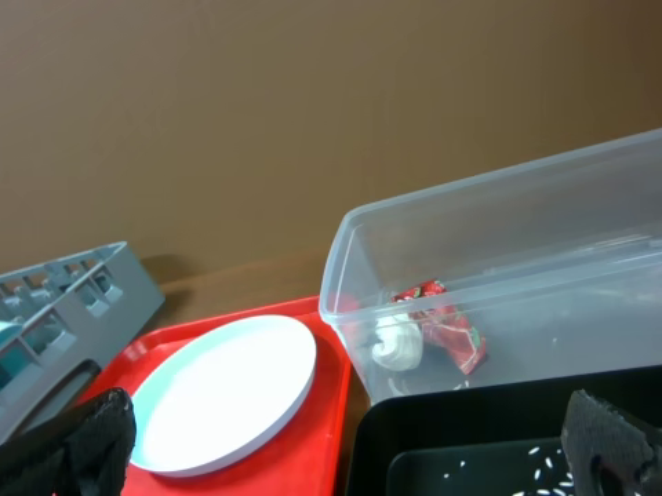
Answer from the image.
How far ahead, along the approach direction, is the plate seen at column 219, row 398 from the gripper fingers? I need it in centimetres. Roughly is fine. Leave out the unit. 24
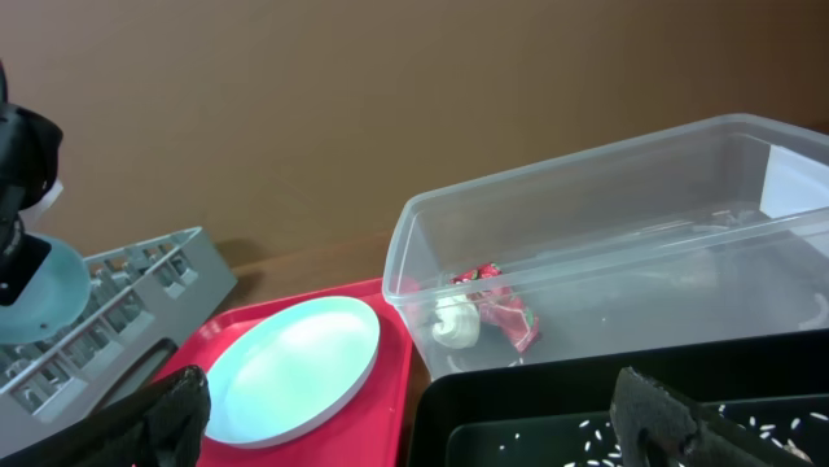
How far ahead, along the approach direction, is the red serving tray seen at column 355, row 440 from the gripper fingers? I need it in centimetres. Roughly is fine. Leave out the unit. 15
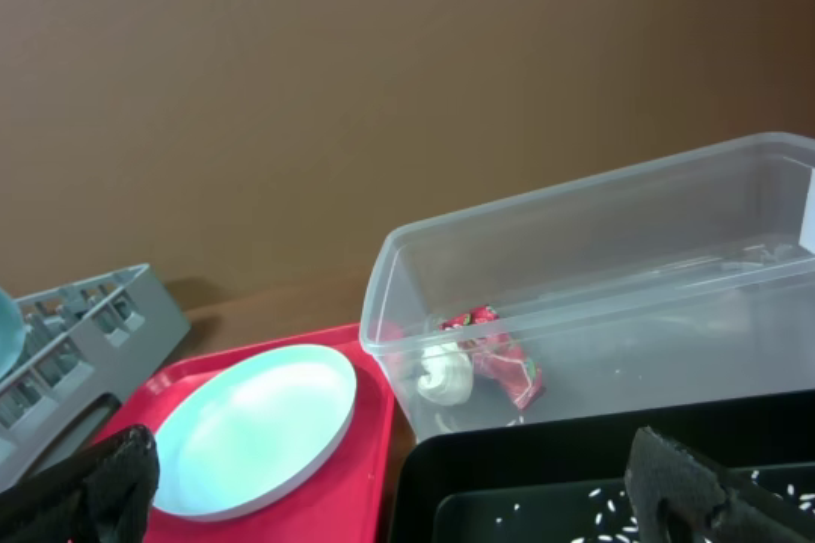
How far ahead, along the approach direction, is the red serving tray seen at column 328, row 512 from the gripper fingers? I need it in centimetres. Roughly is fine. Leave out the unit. 15
